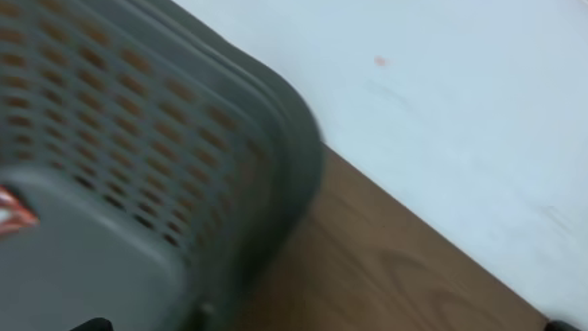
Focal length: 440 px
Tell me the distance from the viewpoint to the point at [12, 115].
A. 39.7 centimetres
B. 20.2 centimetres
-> A.
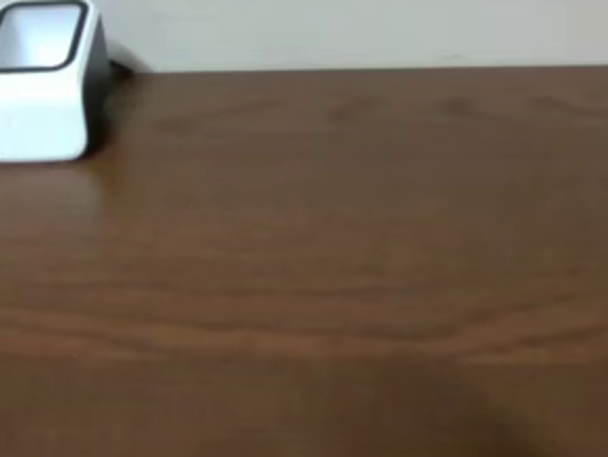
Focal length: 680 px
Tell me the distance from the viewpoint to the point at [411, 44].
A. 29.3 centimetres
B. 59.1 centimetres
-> B.
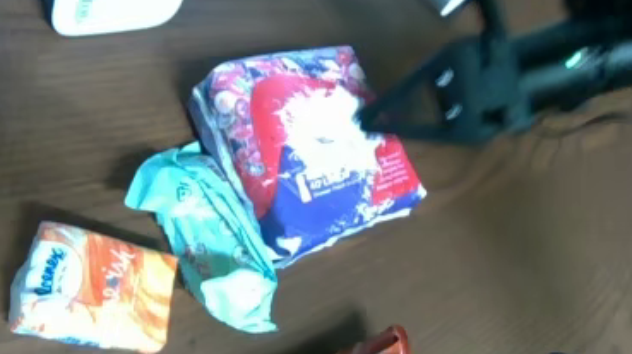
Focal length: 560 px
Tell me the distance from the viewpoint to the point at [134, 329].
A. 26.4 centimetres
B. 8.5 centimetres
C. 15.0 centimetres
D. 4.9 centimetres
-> A.
